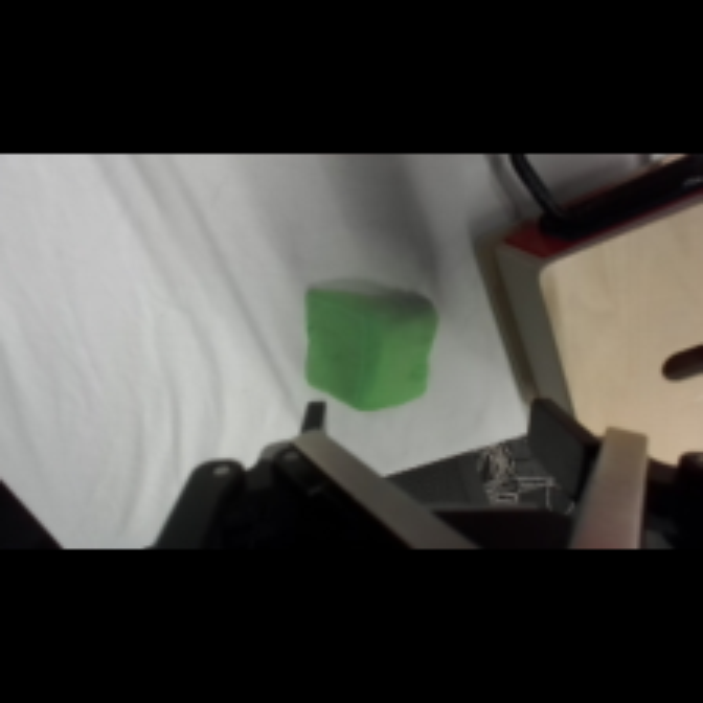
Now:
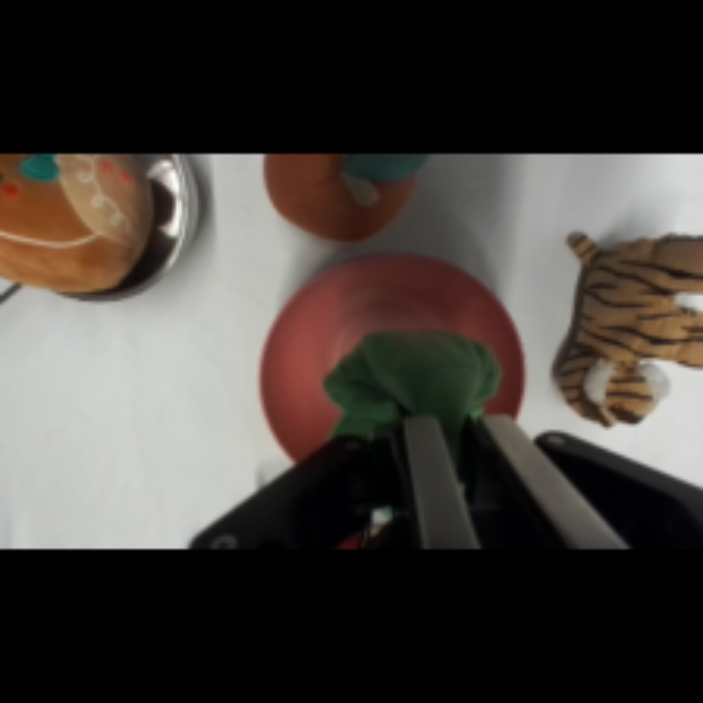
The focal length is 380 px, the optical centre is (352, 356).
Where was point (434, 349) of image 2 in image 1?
moved
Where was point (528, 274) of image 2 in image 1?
out of view
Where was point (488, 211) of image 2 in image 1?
out of view
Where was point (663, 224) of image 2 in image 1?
out of view
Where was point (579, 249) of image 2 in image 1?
out of view
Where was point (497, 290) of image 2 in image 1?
out of view
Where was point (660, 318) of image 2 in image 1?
out of view
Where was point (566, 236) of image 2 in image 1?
out of view
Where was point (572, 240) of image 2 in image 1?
out of view
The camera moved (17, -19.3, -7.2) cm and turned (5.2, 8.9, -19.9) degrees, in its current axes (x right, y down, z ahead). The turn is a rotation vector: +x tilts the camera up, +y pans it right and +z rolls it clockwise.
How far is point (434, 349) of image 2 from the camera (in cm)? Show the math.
Same point in image 1: it moved, so can't triangulate
Depth ~ 14.6 cm
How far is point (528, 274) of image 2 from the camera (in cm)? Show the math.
Same point in image 1: out of view, so can't triangulate
Depth ~ 28.8 cm
